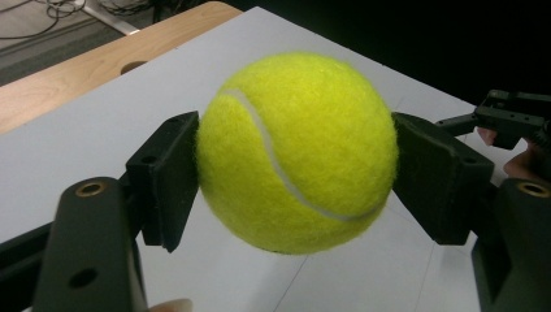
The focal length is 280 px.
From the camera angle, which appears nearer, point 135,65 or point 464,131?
point 464,131

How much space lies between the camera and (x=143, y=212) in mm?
79

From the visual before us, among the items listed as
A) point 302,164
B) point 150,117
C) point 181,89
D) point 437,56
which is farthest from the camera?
point 437,56

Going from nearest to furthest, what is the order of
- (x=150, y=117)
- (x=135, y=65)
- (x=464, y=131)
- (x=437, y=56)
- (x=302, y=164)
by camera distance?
(x=302, y=164), (x=464, y=131), (x=150, y=117), (x=135, y=65), (x=437, y=56)

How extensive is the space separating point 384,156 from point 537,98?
27.2 cm

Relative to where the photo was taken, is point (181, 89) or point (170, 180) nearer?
point (170, 180)

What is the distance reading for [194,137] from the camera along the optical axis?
0.10m

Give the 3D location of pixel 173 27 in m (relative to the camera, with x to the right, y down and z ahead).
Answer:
(-0.168, -0.214, 0.469)

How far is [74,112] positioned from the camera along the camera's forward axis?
0.978ft

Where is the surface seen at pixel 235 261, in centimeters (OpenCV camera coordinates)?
(-3.0, 8.5, 22.3)

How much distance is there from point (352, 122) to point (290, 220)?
3.4cm

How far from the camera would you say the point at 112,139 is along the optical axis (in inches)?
11.11

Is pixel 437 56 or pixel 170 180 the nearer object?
pixel 170 180

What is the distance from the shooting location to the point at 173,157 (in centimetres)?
8.3

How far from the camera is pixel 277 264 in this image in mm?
227

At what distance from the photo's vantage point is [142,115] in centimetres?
30.9

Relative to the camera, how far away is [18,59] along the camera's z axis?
51.55 inches

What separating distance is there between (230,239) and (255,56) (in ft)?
0.91

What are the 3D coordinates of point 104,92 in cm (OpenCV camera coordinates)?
(-19.5, -7.2, 32.2)

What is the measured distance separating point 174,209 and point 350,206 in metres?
0.05

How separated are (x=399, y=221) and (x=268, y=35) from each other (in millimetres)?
339

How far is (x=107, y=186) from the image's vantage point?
73 mm

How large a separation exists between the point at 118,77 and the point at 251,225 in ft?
1.09
